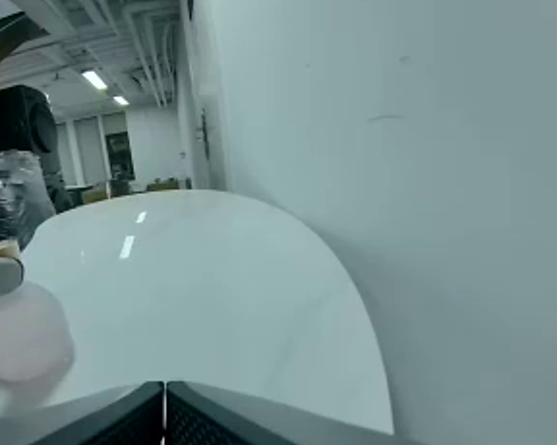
**Question:** Has the surface at x=126, y=324 got more than 140 millimetres of space between it and the camera?
**Answer:** Yep.

**Question:** Of the surface at x=202, y=59 and the surface at x=167, y=146, which one is farther from the camera?
**Answer:** the surface at x=167, y=146

**Question:** Work out how far the surface at x=76, y=229 is from the camera's viewpoint.
**Answer:** About 566 millimetres.

**Question:** The surface at x=147, y=202 is how far from the camera?
**Answer:** It's 796 millimetres away.

**Question:** The surface at x=103, y=146 and the surface at x=234, y=333: which one is nearer to the camera?
**Answer:** The surface at x=234, y=333 is closer to the camera.

**Question:** Straight-line distance, the surface at x=167, y=146 to the surface at x=76, y=229?
**Answer:** Roughly 3493 millimetres.

**Question:** In the actual world, the surface at x=126, y=324 is how far from the surface at x=202, y=59?
**Answer:** Somewhere around 1540 millimetres.

